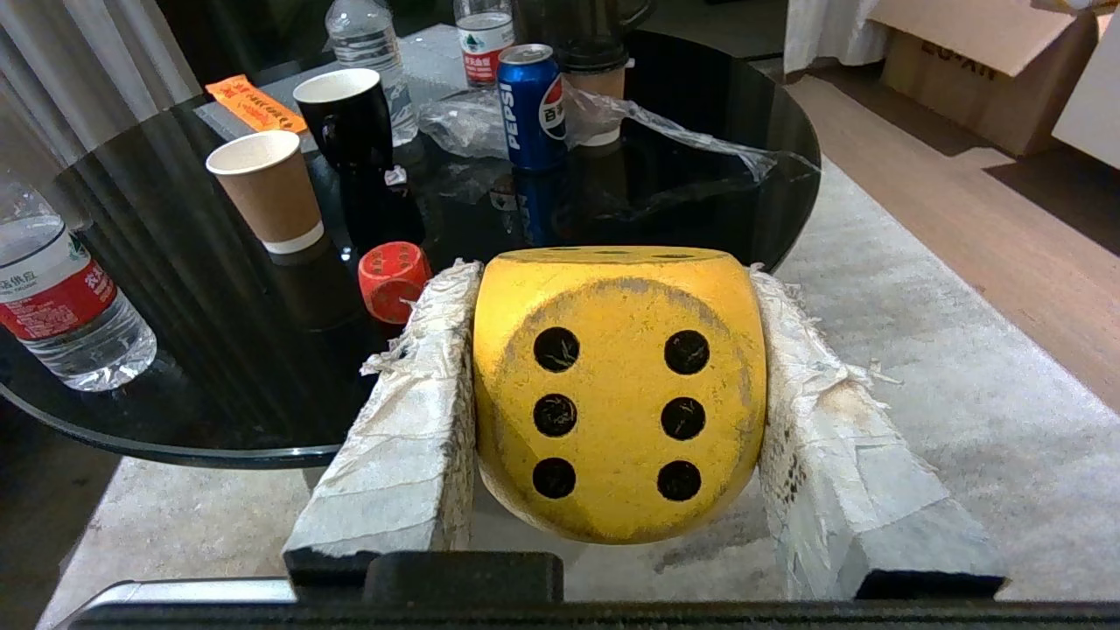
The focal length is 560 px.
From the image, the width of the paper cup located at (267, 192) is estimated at 0.069 meters.
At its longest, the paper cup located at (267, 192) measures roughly 0.115 meters.
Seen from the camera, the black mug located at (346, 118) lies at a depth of 0.577 meters.
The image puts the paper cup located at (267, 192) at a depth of 0.501 meters.
